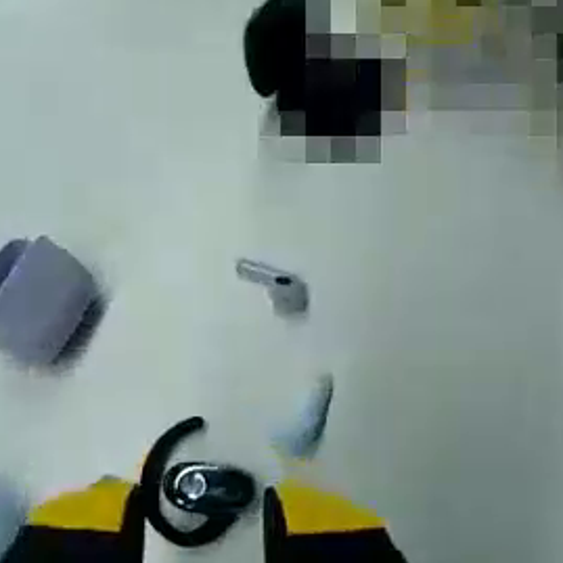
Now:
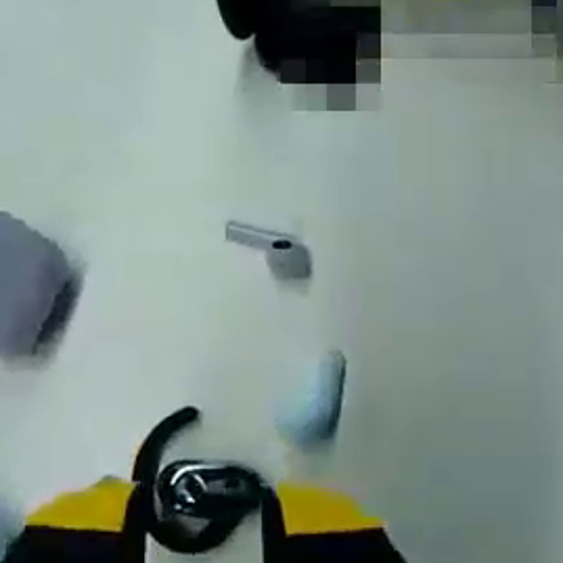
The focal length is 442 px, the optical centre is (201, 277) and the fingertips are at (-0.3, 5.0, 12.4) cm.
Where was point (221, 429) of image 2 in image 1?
[222, 438]
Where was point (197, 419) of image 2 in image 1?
[202, 428]
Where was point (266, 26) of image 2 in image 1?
[288, 85]
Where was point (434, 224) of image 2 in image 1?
[426, 268]
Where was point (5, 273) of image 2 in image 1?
[41, 289]
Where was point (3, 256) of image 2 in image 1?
[40, 275]
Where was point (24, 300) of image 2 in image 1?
[55, 315]
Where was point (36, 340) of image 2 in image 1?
[61, 351]
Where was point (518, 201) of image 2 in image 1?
[510, 249]
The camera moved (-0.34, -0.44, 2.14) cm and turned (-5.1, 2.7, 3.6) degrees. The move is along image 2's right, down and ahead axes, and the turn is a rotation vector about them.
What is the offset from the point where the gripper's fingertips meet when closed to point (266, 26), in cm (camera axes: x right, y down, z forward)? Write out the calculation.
Same point in image 1: (288, 85)
Lens distortion: too large to triangulate
Depth by eye ≈ 19.3 cm
Right of the camera ≈ 3.3 cm
Down from the camera ≈ -12.6 cm
From the fingertips = (right, down, depth) - fingertips = (3.3, -12.6, 19.3) - (-0.3, 5.0, 12.4) = (3.6, -17.6, 6.9) cm
Is that point where the fingertips would close? no
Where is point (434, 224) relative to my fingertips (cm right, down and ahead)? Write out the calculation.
Same point in image 1: (426, 268)
Lens distortion: significant, but it mostly cancels in the depth
Corrected for the turn = (426, 268) rotated by (5.1, -2.7, -3.6) degrees = (400, 216)
Shift in x = 400 - 434 = -34 px
Pixels from centre = 400 - 201 = 199 px
Depth = (focal length · move right - pixels from centre · move ahead) / shift = (442 · (-0.34) - 199 · 2.14) / (-34) = (-150.28 - 425.86) / (-34) = -576.14 / (-34) = 16.9 cm
Right of the camera ≈ 9.9 cm
Down from the camera ≈ -2.3 cm
From the fingertips = (right, down, depth) - fingertips = (9.9, -2.3, 16.9) - (-0.3, 5.0, 12.4) = (10.2, -7.3, 4.5) cm
Is that point where the fingertips would close? no
